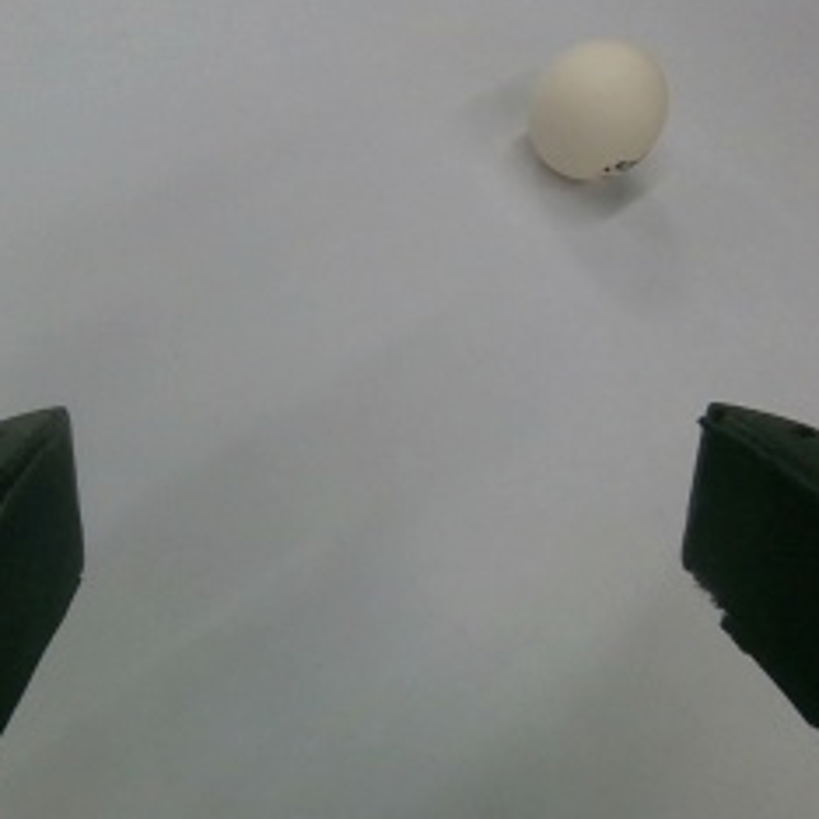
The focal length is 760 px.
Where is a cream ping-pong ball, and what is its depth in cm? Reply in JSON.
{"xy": [600, 110], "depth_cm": 21.4}
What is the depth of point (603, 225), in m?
0.235
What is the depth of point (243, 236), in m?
0.218
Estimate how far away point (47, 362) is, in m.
0.193
